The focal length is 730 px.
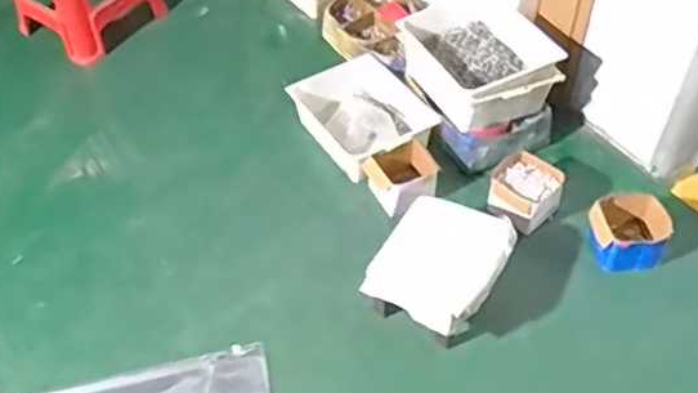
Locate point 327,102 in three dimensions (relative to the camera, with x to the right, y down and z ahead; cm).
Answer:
(-6.4, -26.9, 209.5)

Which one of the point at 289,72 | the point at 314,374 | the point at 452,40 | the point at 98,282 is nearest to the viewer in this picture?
the point at 314,374

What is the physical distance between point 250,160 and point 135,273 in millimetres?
465

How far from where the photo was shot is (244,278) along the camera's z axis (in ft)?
5.556

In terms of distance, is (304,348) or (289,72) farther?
(289,72)

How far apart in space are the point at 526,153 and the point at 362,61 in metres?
0.562

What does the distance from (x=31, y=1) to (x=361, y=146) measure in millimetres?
1148

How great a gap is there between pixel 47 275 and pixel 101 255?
0.133m

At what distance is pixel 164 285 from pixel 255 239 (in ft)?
0.805

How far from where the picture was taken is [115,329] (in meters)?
1.619

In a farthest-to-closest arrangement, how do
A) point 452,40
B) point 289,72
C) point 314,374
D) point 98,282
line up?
point 289,72 → point 452,40 → point 98,282 → point 314,374

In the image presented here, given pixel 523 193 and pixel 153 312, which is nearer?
pixel 153 312

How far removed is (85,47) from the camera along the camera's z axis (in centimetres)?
229.6

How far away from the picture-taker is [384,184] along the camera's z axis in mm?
1819

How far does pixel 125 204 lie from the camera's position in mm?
1769

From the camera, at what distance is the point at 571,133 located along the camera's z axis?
202.6 cm

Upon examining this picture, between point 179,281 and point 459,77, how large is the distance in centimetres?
88.2

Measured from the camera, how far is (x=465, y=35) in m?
2.010

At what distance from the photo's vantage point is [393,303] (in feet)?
5.131

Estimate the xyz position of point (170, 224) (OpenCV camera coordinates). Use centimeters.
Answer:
(-44.1, 7.0, 177.8)

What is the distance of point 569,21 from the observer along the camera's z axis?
191.0 centimetres

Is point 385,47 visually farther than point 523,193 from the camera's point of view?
Yes

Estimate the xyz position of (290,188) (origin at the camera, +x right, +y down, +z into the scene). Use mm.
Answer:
(-154, -20, 1892)
